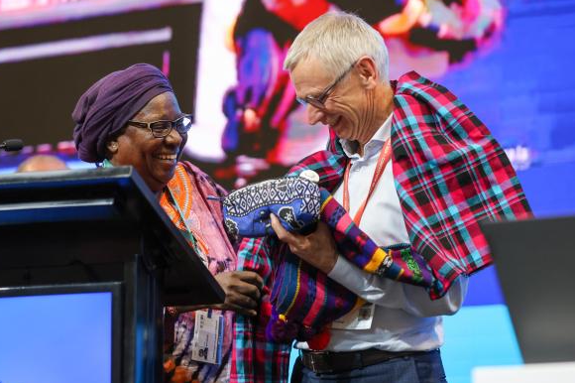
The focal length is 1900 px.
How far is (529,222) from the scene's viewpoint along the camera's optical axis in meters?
2.34

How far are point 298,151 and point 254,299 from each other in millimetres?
2281

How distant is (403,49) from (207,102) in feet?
2.81

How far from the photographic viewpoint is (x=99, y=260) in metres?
3.27

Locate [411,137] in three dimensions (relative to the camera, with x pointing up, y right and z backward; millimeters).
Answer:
(124, 286, -4366)

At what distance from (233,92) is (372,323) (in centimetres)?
294

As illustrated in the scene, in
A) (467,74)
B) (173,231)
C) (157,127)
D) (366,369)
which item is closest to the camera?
(173,231)

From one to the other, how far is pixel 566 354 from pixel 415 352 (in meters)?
1.83

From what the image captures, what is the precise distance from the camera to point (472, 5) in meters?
6.59

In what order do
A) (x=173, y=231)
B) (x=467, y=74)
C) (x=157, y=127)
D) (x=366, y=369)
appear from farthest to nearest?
(x=467, y=74) > (x=157, y=127) > (x=366, y=369) > (x=173, y=231)

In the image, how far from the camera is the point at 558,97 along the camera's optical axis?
627 centimetres

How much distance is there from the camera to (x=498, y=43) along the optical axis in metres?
6.51

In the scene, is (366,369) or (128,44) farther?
(128,44)

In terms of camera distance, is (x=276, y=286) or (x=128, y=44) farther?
(x=128, y=44)

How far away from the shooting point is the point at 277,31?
713cm

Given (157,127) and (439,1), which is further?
(439,1)

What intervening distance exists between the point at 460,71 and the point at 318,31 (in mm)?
1952

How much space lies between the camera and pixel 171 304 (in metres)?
3.92

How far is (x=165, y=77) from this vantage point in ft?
17.4

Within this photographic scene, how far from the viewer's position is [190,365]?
15.4ft

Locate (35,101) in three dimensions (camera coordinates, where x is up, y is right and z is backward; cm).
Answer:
(37, -104, -780)

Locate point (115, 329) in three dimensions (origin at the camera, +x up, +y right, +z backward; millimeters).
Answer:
(-226, -281, -3099)

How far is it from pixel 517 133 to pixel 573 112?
205 mm
